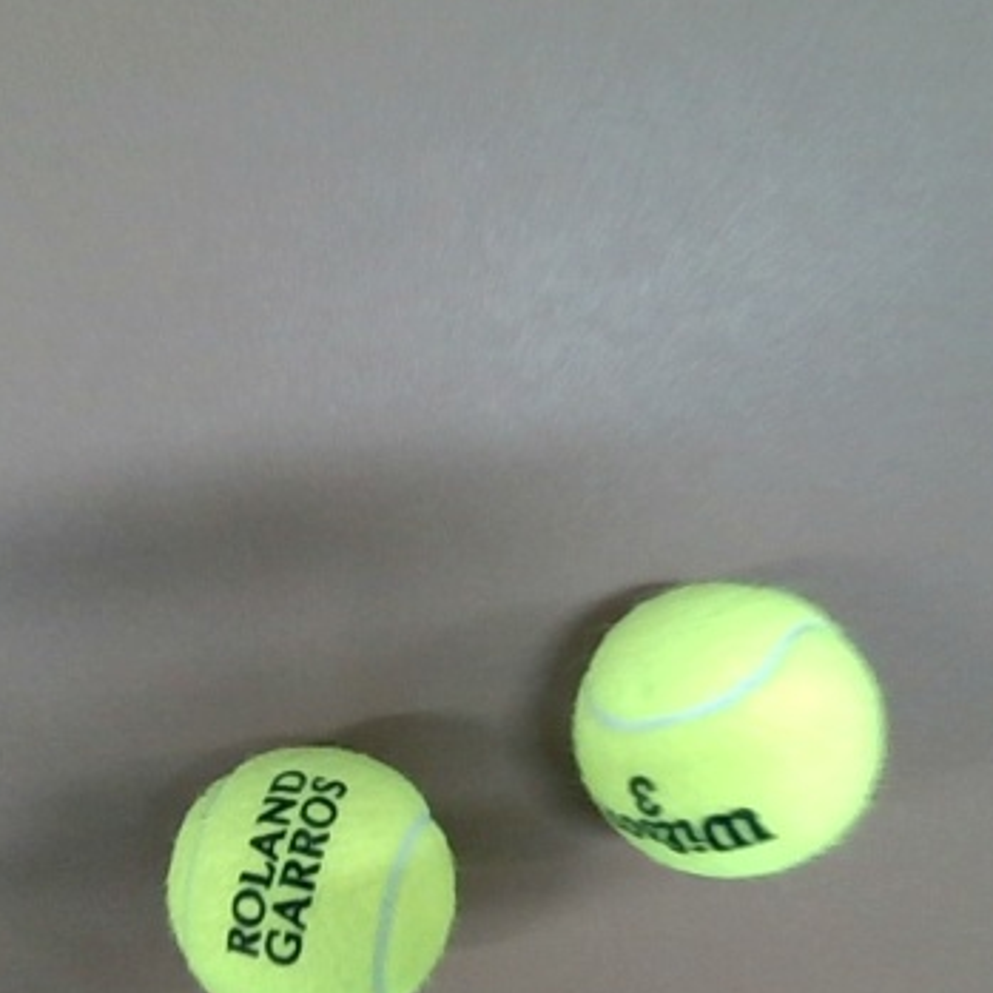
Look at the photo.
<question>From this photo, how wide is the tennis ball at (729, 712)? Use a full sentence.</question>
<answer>The width across the tennis ball at (729, 712) works out to 6.5 centimetres.</answer>
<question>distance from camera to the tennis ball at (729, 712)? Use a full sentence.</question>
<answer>The camera is separated from the tennis ball at (729, 712) by 22.5 centimetres.</answer>
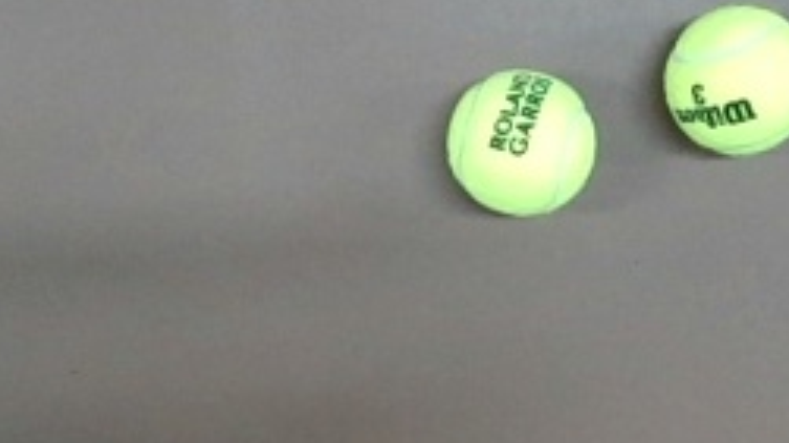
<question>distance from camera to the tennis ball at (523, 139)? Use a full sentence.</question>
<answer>The camera is separated from the tennis ball at (523, 139) by 54.1 centimetres.</answer>
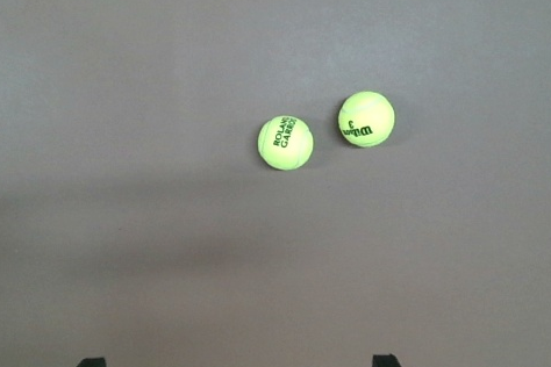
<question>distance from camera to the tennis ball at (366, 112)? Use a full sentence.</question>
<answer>The camera is separated from the tennis ball at (366, 112) by 53.2 centimetres.</answer>
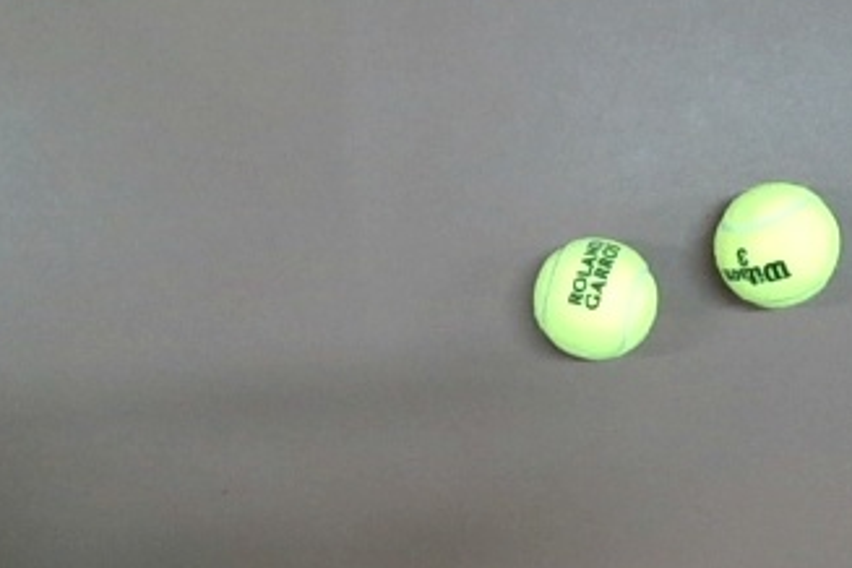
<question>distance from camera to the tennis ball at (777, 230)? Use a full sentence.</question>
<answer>The camera is separated from the tennis ball at (777, 230) by 53.1 centimetres.</answer>
